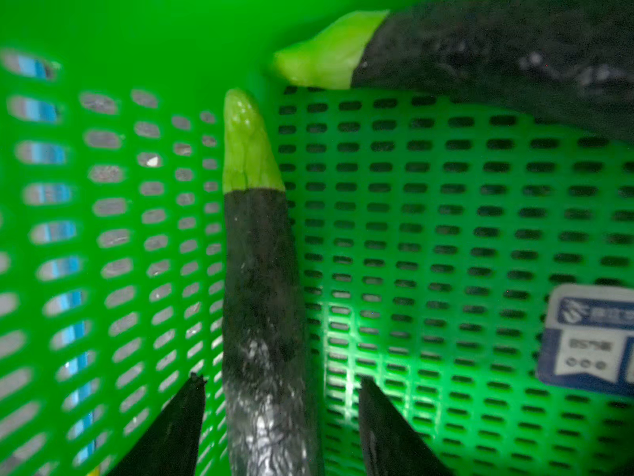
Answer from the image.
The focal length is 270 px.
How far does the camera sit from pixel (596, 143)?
9.0 centimetres
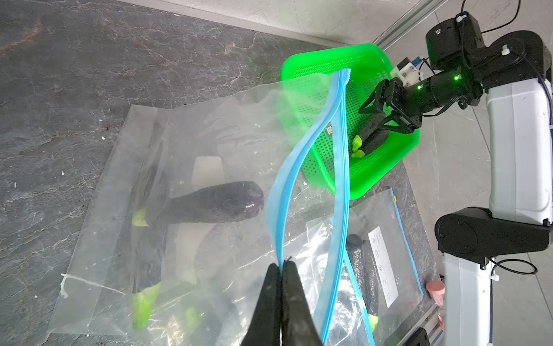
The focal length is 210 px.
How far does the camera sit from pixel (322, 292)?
12.2 centimetres
